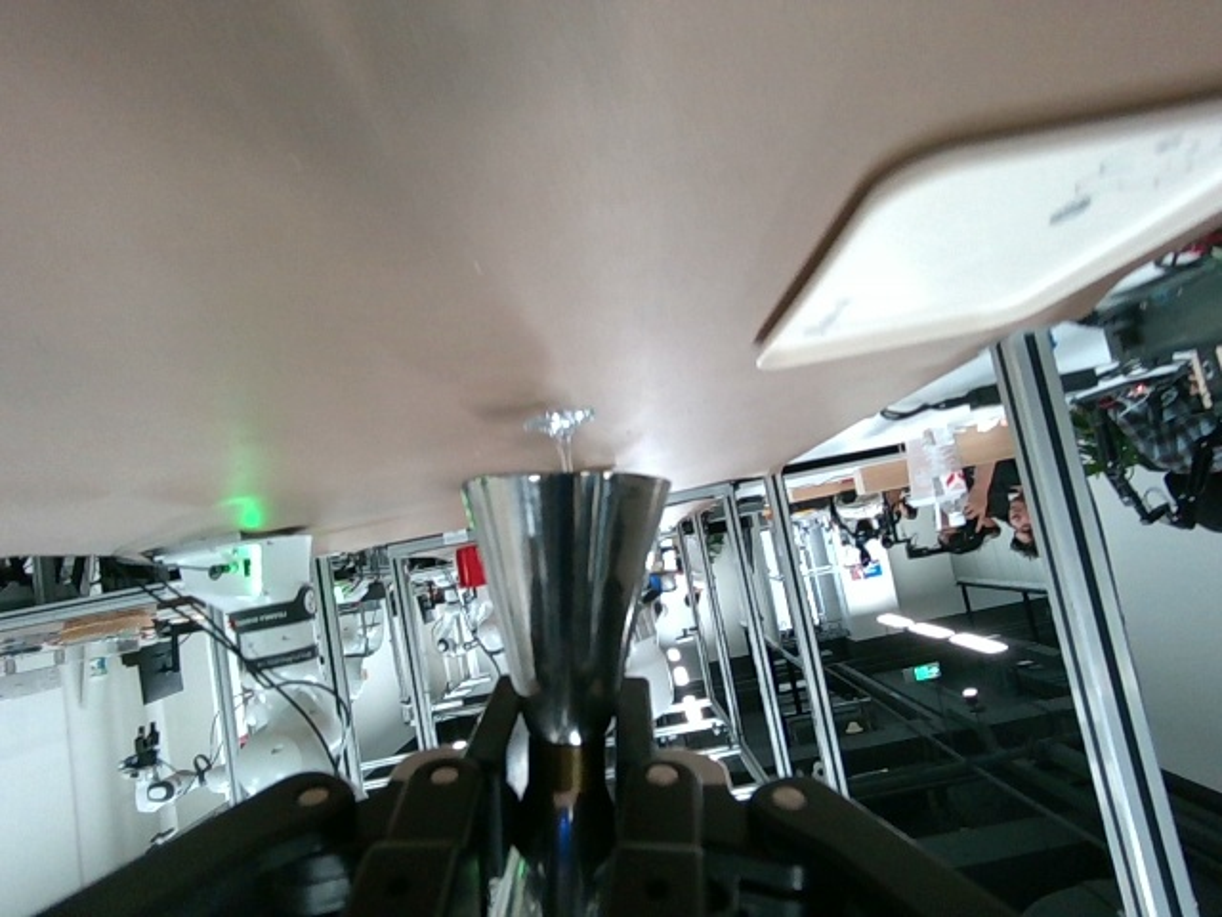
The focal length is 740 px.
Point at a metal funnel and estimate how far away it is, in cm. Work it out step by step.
Position in the image: (566, 539)
Endpoints: (567, 474), (567, 744)
Apparent size = 744 − 474 = 270 px
Physical size ≈ 4.9 cm
Distance from the camera = focal length × physical size / apparent size = 740 × 4.9 / 270 = 13.4 cm
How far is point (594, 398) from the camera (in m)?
0.648
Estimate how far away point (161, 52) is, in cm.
17.4
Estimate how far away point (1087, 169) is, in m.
0.339
